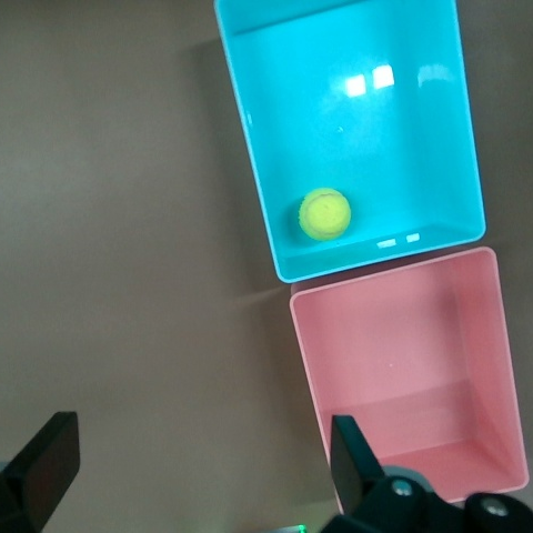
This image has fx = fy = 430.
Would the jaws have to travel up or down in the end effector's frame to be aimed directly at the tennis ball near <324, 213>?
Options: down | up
up
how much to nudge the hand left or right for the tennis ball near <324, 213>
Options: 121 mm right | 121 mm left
121 mm right
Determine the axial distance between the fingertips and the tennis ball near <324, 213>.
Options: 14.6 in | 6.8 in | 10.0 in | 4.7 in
14.6 in
